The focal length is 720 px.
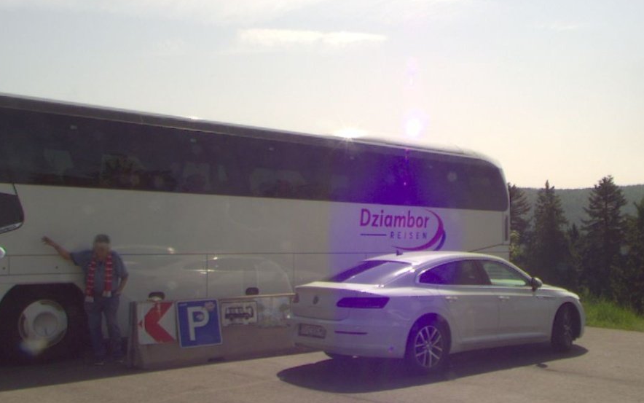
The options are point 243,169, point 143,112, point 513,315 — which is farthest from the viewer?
point 243,169

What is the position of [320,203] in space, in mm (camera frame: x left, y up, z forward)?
(-8, -40, 12410)

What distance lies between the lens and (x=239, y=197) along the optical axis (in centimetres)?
1144

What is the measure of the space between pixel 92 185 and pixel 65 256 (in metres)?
1.00

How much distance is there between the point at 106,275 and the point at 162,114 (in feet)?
8.38

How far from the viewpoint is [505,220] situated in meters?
15.5

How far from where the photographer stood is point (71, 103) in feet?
33.1

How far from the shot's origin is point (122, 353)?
9.77 meters

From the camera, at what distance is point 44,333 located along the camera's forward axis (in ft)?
31.4

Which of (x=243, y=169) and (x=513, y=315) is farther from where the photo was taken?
(x=243, y=169)

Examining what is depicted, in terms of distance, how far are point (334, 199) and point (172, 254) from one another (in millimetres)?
3167

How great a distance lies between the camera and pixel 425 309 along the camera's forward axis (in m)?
8.30

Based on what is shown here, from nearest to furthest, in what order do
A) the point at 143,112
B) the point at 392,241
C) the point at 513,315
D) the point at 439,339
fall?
the point at 439,339, the point at 513,315, the point at 143,112, the point at 392,241

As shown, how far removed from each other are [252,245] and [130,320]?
110 inches

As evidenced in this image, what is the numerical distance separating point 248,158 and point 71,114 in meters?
2.85

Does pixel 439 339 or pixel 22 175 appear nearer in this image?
pixel 439 339

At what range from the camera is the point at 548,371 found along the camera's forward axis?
8.52 m

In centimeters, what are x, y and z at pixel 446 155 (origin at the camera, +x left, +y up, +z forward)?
(-258, 90, 1457)

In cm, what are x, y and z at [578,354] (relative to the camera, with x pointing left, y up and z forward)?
(-370, -212, 990)

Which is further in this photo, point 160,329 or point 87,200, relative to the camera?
point 87,200

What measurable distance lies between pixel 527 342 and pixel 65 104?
22.8 feet

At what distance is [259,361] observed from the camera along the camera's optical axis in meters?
9.56

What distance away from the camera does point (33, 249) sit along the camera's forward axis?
31.3 ft
